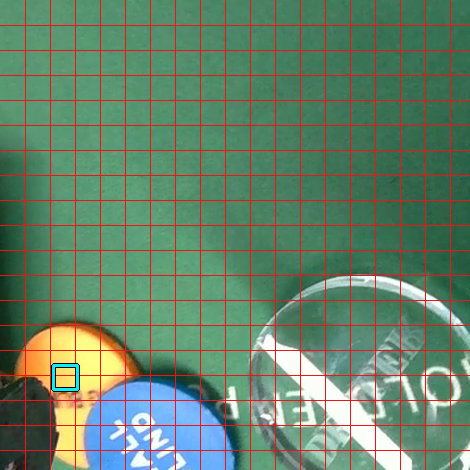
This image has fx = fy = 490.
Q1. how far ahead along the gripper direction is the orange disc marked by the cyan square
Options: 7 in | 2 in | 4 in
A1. 2 in

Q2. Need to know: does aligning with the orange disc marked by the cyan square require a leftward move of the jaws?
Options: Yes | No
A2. Yes

